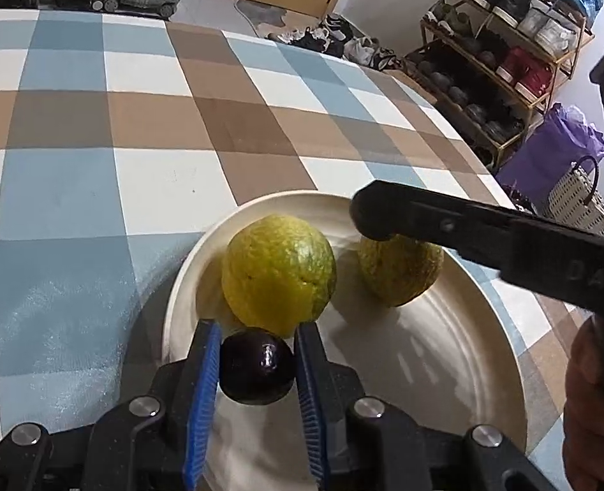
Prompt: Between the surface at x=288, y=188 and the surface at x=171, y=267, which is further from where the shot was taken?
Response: surface at x=288, y=188

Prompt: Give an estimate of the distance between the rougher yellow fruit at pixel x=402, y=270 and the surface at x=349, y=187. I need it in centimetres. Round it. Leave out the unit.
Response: 12

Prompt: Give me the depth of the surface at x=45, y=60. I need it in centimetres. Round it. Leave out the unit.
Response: 26

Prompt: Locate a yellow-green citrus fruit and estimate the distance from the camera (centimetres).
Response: x=277, y=273, 17 centimetres

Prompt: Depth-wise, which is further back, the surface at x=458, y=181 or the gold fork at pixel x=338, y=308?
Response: Not in view.

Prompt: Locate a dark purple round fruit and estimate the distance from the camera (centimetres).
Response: x=256, y=367, 11 centimetres

